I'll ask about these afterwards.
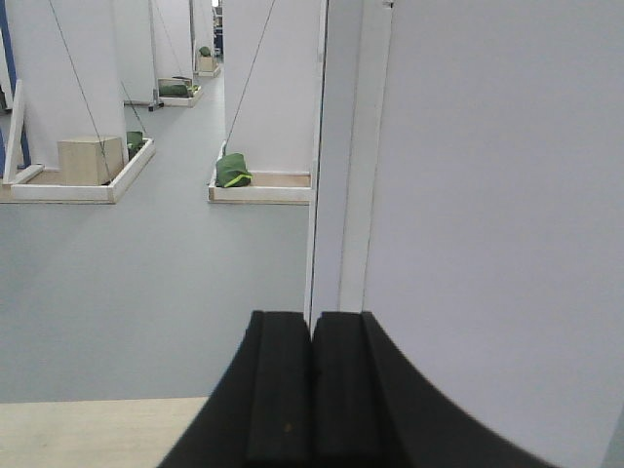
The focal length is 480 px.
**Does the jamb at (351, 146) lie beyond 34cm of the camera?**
yes

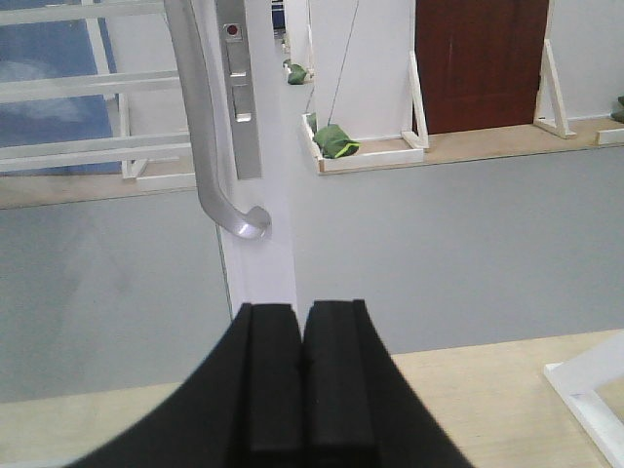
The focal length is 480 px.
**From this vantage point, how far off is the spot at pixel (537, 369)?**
approx. 132cm

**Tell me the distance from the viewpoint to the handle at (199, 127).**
approx. 43cm

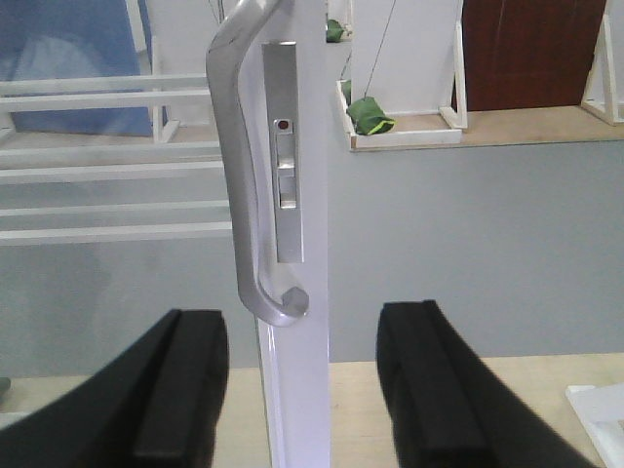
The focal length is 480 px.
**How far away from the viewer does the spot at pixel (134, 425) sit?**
approx. 8cm

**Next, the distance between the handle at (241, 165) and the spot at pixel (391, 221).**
approx. 193cm

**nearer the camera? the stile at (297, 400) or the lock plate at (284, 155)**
the lock plate

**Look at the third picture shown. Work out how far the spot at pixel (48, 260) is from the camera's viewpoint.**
approx. 53cm

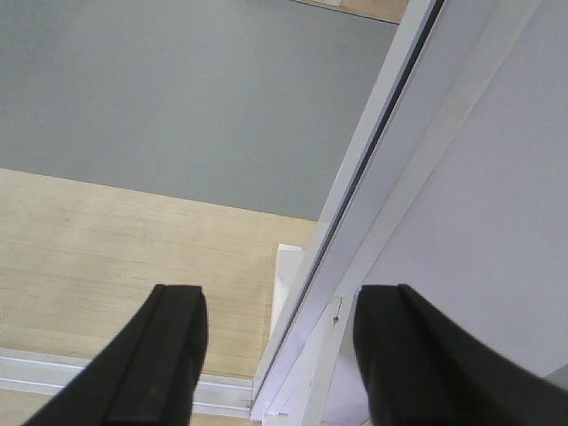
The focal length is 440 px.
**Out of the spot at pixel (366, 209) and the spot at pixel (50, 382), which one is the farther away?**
the spot at pixel (50, 382)

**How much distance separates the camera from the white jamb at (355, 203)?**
approx. 45cm

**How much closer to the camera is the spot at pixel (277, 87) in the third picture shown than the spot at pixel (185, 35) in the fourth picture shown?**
190cm

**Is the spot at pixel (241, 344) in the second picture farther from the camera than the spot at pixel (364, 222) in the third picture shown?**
no

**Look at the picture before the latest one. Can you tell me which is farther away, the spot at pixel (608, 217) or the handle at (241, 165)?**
the spot at pixel (608, 217)

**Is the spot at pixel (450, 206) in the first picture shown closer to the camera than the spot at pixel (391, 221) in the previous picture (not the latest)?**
yes

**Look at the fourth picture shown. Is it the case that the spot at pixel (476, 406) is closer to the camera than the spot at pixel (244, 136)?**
yes

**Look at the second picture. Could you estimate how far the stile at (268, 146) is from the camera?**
approx. 50cm

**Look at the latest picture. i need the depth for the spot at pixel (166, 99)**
approx. 193cm

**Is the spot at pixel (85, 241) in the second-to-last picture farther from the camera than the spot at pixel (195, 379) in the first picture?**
no

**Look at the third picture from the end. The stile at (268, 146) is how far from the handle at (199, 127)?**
approx. 9cm

